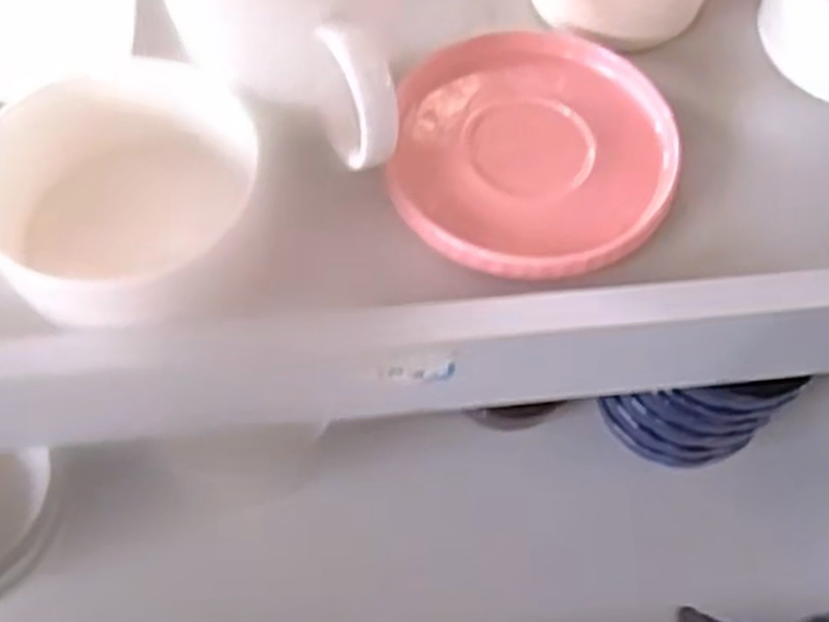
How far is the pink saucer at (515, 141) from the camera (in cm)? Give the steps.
Endpoints: (387, 163), (681, 163)
True span: about 12.2 cm
Span in pixels = 681 - 387 = 294 px
Focal length: about 960 px
Distance = focal length * true span / span in pixels = 960 * 12.2 / 294 = 39.8 cm
